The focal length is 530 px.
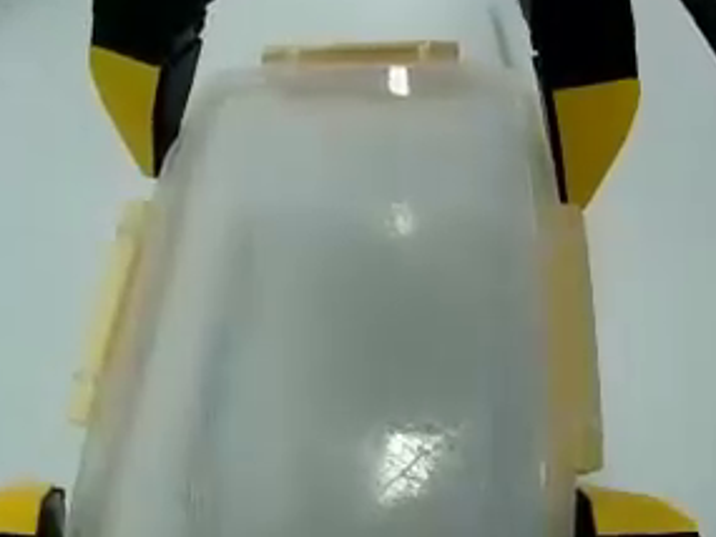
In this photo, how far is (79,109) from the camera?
0.909 ft

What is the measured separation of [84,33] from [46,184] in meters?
0.143

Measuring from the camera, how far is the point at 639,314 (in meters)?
0.181

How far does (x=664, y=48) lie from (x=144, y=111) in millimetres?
273

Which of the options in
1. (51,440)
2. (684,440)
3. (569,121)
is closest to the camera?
(569,121)

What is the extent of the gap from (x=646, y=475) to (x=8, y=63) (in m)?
0.461

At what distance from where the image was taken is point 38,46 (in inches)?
12.80

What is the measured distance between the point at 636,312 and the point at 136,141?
180mm

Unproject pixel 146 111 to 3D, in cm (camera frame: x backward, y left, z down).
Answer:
(-12.8, 5.5, -4.1)

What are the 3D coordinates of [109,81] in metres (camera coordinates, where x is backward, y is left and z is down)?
(-0.123, 0.065, -0.049)

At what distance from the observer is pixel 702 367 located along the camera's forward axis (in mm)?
167

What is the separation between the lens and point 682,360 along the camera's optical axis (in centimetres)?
17.0

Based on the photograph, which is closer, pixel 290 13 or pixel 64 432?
pixel 64 432

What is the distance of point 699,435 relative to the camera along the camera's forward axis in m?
0.156

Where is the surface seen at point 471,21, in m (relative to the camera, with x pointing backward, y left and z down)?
(-0.269, -0.063, -0.136)

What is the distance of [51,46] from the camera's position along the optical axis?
32.0 cm

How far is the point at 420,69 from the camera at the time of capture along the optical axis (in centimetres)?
18.9

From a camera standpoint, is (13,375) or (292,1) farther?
(292,1)

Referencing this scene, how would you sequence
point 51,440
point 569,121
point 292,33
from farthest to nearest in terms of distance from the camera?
point 292,33 → point 51,440 → point 569,121

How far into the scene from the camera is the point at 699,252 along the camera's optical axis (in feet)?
0.621

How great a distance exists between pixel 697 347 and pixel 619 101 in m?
0.119

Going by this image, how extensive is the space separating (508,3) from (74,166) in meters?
0.261

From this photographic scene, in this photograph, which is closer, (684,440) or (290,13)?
(684,440)
